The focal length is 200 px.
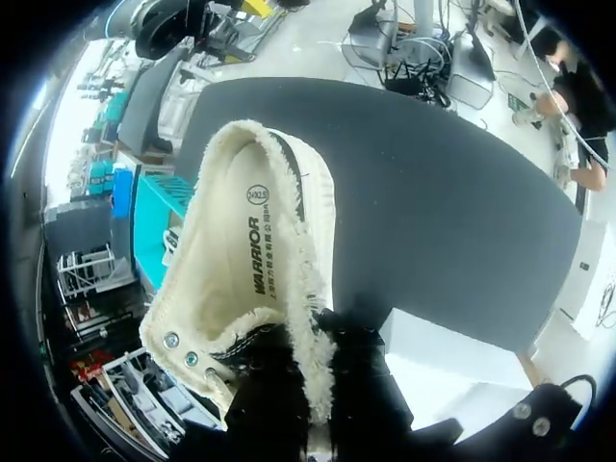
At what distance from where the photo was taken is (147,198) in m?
0.476

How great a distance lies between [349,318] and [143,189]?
684 mm

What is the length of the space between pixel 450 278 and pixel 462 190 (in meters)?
0.160

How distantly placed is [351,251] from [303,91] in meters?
0.357

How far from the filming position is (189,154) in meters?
0.524

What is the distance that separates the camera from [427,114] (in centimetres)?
28.0

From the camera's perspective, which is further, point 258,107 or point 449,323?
point 258,107

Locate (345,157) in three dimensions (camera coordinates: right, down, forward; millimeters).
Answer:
(54, -147, 352)

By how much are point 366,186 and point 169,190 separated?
466 mm

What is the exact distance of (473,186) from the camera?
27.0 centimetres

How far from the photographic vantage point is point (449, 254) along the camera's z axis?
0.304 m

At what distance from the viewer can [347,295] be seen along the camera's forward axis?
387 mm

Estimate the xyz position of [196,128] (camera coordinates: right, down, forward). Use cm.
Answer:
(-38.3, -35.0, 50.2)

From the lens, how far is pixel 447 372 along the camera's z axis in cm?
19.7

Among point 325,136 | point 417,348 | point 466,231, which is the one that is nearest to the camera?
point 417,348

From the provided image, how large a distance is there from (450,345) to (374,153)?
0.375 meters

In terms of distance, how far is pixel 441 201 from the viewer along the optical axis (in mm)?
299

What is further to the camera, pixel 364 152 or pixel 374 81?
pixel 374 81

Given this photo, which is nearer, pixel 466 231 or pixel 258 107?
pixel 466 231

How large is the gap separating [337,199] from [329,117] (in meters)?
0.168

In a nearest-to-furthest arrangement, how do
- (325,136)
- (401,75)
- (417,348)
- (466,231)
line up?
(417,348), (466,231), (325,136), (401,75)

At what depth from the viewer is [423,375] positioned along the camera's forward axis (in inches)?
8.19

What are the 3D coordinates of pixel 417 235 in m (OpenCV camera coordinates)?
(0.177, -0.004, 0.323)
